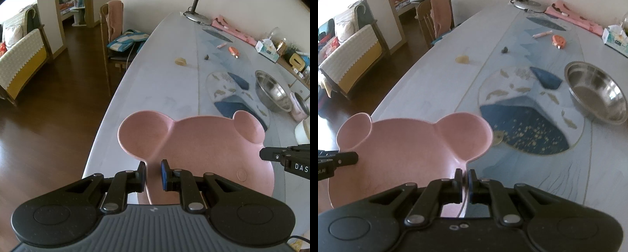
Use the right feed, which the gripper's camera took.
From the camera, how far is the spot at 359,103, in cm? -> 143.5
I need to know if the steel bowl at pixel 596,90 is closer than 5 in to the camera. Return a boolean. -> false
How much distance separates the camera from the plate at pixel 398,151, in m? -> 0.194
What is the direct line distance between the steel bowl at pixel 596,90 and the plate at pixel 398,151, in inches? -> 18.7
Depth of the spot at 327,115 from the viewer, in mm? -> 1436
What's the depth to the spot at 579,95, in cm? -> 34.1
